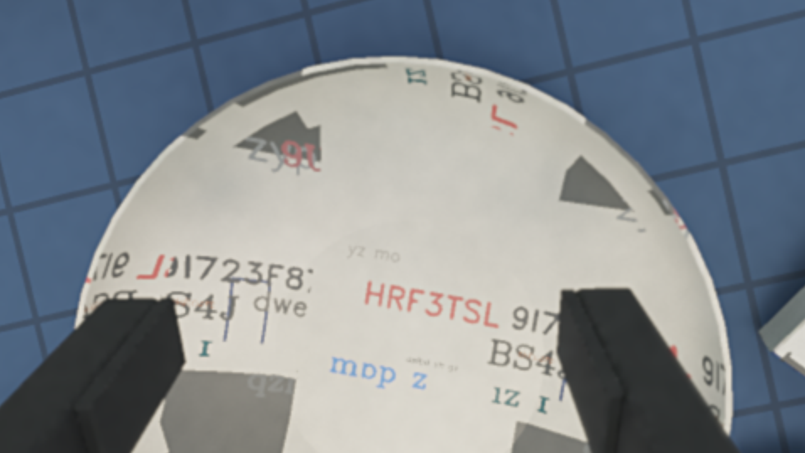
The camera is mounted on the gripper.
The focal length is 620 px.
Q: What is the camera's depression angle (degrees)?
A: 82°.
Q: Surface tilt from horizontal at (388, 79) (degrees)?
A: 71°.
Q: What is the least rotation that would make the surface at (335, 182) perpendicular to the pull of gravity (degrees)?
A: 27°.
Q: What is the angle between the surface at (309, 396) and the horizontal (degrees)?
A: 0°.
